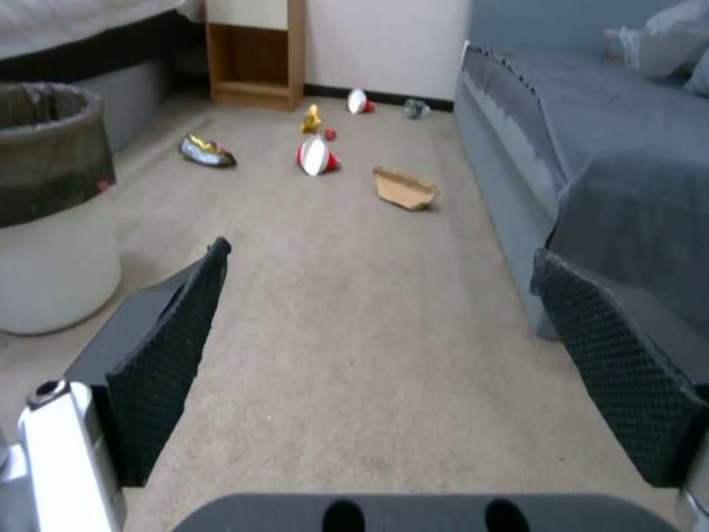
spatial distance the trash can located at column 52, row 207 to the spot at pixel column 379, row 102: 162 centimeters
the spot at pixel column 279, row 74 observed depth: 183 centimeters
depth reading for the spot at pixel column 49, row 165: 51 centimeters
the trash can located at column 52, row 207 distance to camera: 52 centimeters
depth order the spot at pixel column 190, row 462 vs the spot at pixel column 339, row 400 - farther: The spot at pixel column 339, row 400
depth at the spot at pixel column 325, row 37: 181 centimeters
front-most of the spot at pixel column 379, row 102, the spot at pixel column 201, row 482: The spot at pixel column 201, row 482
